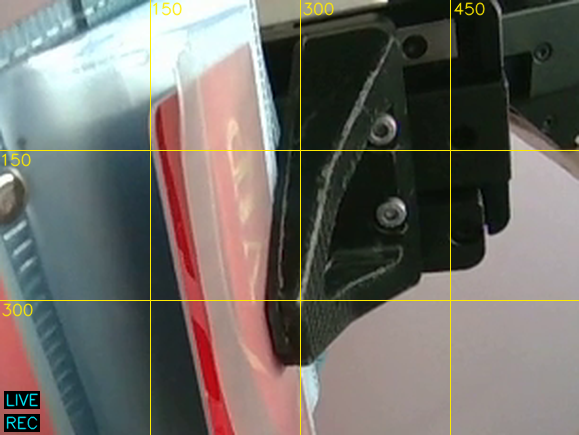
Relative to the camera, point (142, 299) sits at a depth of 3.6 inches.
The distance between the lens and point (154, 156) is 3.6 inches.
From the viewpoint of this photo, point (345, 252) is 7.2 inches away.
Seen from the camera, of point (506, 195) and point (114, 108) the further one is point (506, 195).
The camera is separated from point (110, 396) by 3.7 inches.
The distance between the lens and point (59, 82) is 3.1 inches.
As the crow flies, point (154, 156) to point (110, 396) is 1.2 inches.
